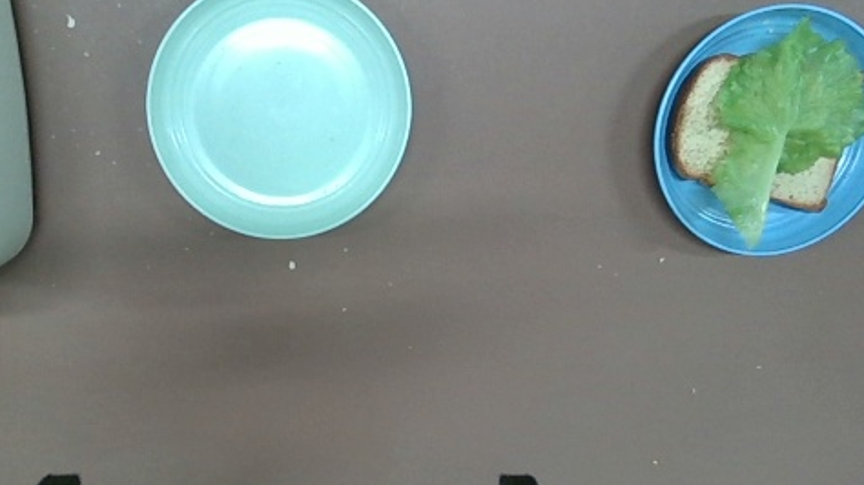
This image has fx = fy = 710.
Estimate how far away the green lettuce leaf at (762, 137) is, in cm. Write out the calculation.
True size ≈ 13.9 cm
Opposite edges: (714, 188), (846, 49)
Size in the image = √((846 - 714)² + (188 - 49)²) = 192 px
Distance from the camera = focal length · true size / size in the image = 710 · 13.9 / 192 = 51.4 cm
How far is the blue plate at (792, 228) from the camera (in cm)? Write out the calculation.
True size ≈ 20.0 cm
Opposite edges: (776, 6), (776, 254)
Size in the image = 254 - 6 = 248 px
Distance from the camera = focal length · true size / size in the image = 710 · 20.0 / 248 = 57.3 cm
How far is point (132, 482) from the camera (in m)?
0.62
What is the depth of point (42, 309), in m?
0.58
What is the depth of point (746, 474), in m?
0.65
